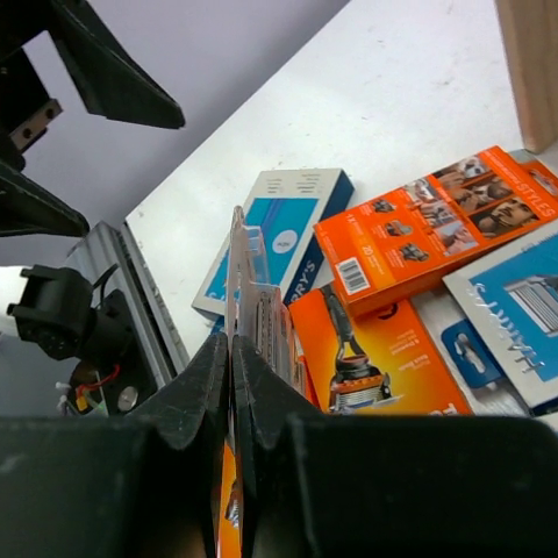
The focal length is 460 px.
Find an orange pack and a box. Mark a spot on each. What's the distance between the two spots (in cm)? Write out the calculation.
Orange pack: pixel (371, 363), depth ~ 36.1 cm
Box: pixel (390, 249), depth ~ 37.6 cm
Gap in the image plane ~ 9.3 cm
Depth gap = 37.6 - 36.1 = 1.5 cm
Straight-line distance = sqrt(gap in the image plane**2 + depth gap**2) = sqrt(9.3**2 + 1.5**2) = 9.4 cm
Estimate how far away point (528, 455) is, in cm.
3.1
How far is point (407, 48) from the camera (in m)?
0.568
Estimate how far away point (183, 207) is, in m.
0.678
